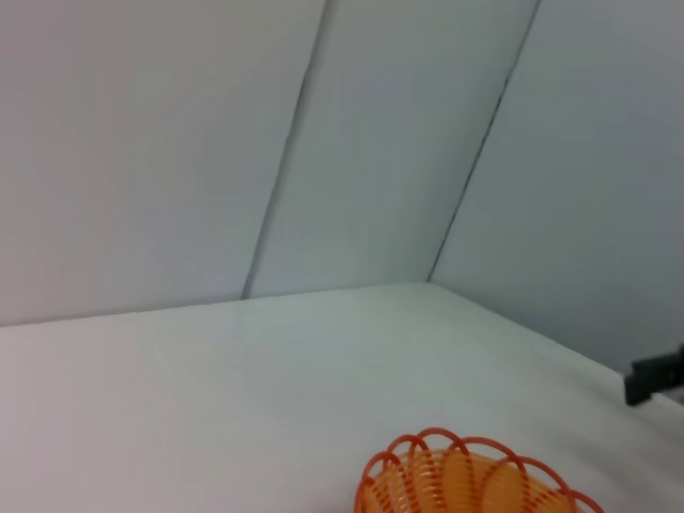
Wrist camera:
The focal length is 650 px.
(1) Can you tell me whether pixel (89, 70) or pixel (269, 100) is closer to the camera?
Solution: pixel (89, 70)
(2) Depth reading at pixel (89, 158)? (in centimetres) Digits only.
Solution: 44.3
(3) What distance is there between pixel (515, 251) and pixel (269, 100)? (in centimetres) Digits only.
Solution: 48.9
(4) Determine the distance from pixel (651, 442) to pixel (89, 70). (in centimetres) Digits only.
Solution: 58.9
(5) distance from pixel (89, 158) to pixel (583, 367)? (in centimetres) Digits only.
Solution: 62.8
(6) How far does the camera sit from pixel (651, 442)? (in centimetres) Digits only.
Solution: 63.3
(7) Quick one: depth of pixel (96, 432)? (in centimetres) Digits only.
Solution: 36.4
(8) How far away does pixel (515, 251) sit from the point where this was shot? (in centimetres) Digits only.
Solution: 91.2
